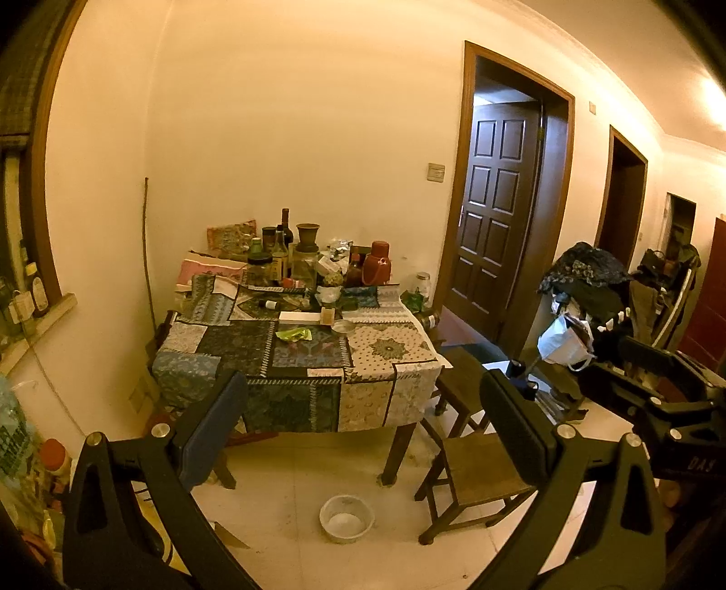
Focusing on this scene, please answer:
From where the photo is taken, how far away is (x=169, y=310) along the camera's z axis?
1.186 m

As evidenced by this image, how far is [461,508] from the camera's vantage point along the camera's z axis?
0.548m

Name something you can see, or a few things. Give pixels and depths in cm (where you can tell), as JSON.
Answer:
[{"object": "crumpled green wrapper", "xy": [295, 336], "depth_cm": 72.0}, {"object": "floor tiles", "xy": [291, 508], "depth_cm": 81.2}, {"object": "wall stand glossy glass bottles", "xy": [282, 254]}, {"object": "basin", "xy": [347, 518], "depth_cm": 78.8}, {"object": "small shiny metal dish", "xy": [343, 325], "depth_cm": 79.8}, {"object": "matt earthen-looking vase", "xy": [307, 236], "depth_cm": 93.6}]

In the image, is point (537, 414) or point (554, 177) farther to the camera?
point (554, 177)

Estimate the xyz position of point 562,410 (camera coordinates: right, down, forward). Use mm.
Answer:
(1236, 738, 1282)

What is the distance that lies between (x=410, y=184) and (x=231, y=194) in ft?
2.624

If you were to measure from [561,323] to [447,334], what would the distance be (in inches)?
39.47

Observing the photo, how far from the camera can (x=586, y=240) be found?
1.496 m

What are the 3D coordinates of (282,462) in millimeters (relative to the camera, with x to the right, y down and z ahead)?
(-348, 736, 1005)

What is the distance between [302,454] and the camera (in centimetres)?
106.2

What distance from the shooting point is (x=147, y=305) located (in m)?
1.066

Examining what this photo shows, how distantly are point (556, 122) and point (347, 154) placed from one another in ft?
4.605

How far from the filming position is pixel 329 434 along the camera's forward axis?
1.188 metres

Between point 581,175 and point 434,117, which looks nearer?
point 434,117

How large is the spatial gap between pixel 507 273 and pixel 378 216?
120.2 centimetres

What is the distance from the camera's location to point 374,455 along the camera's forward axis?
1108 millimetres

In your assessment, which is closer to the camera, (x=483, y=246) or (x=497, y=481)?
(x=497, y=481)

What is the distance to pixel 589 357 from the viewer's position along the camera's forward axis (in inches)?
42.24
